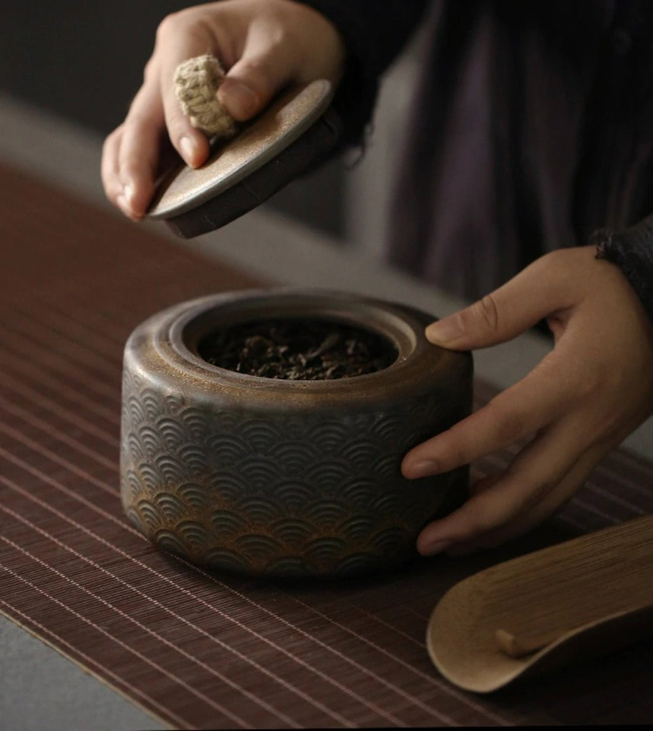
| breadth of the ceramic tea jar near (x=284, y=441) | 129 mm |
| measured depth of the jar lid | 700 mm |
